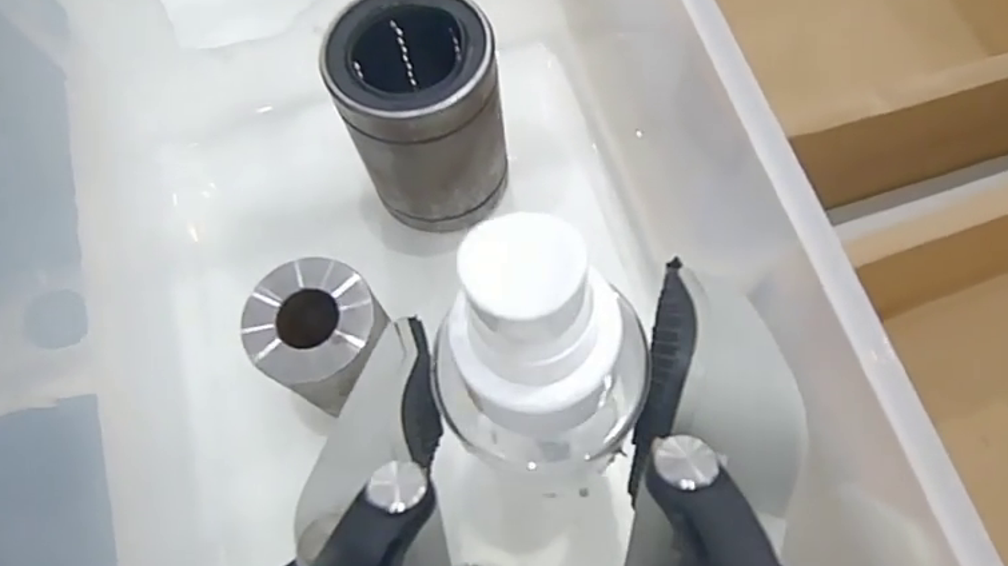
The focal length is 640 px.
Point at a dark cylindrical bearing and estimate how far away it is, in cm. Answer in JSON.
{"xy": [409, 56], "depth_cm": 20.7}
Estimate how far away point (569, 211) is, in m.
0.245
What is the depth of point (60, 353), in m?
0.177
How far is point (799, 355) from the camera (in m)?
0.151
